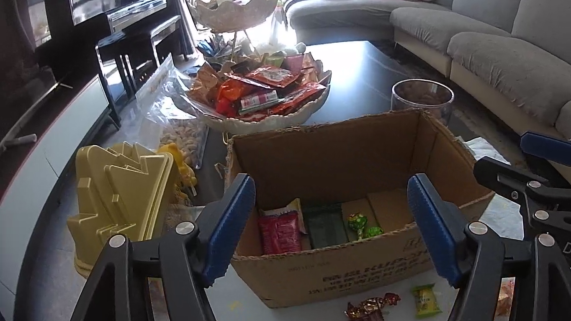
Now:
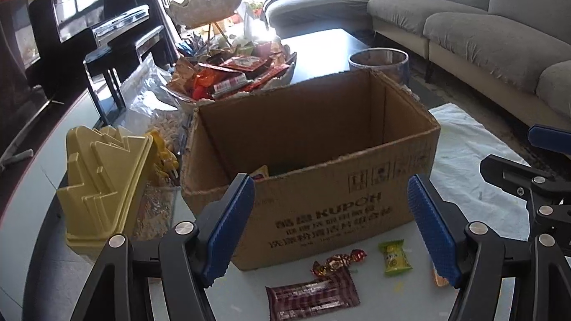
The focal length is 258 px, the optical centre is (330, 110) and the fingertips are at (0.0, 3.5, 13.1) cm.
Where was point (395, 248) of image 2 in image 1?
[427, 292]
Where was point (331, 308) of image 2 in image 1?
out of view
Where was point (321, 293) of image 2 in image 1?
out of view
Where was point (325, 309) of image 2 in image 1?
out of view
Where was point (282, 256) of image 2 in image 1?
[315, 296]
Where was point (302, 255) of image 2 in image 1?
[335, 296]
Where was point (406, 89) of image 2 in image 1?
[462, 142]
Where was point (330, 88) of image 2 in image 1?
[378, 128]
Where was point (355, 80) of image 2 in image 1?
[404, 122]
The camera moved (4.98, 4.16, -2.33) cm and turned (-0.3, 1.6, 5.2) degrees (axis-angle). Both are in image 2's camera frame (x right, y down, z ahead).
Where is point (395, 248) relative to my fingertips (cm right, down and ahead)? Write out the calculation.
In image 1: (427, 292)
Lens distortion: too large to triangulate
Estimated depth ≈ 24.9 cm
Right of the camera ≈ 7.1 cm
Down from the camera ≈ 15.2 cm
Offset = (right, down, depth) − fingertips = (7.1, 15.2, 24.9) − (0.0, 3.5, 13.1) = (7.1, 11.7, 11.8) cm
Between the fingers? no
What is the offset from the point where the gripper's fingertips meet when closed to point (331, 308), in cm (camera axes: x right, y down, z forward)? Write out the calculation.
In image 1: out of view, so can't triangulate
Estimated depth ≈ 20.3 cm
Right of the camera ≈ 0.1 cm
Down from the camera ≈ 19.9 cm
Offset = (right, down, depth) − fingertips = (0.1, 19.9, 20.3) − (0.0, 3.5, 13.1) = (0.1, 16.4, 7.2) cm
Between the fingers? no
